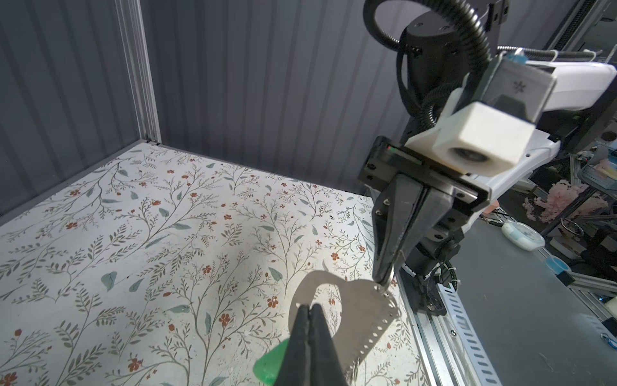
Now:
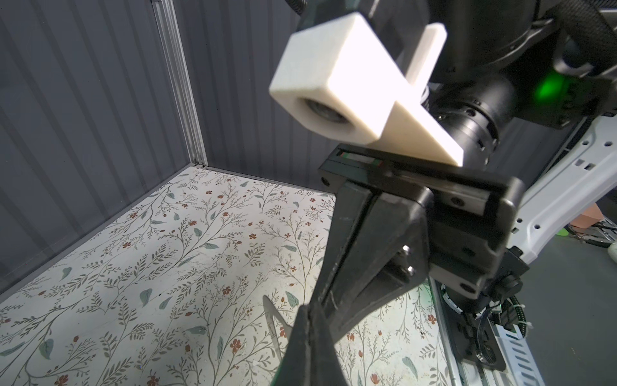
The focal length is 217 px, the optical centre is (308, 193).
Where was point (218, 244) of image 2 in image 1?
[190, 224]
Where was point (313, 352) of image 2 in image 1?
on the gripper
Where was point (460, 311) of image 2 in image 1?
[414, 274]
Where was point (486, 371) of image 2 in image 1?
[433, 316]
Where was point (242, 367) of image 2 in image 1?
[234, 338]
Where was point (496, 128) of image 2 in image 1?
moved
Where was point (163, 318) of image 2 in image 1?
[135, 300]
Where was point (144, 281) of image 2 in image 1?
[104, 264]
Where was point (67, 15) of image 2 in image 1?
out of view
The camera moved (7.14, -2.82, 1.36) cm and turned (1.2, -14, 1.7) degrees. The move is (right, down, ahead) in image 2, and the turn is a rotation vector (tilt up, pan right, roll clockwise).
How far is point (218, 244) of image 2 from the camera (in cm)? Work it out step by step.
Match in image 1: (190, 224)
Lens distortion: small
Without the rotation = (190, 224) rotated by (-1.2, 14, -1.7) degrees = (252, 228)
Parallax in x = 252 − 218 = 34 px
Pixels from centre = 252 − 308 = -56 px
Depth = (focal length × move right − pixels from centre × move ahead) ÷ parallax = (217 × 7.14 − (-56) × 1.36) ÷ 34 = (1549.38 − (-76.16)) ÷ 34 = 1625.54 ÷ 34 = 47.8 cm
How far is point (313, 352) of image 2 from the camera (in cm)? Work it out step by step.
Match in image 1: it moves with the camera, so can't triangulate
Depth ≈ 6.9 cm
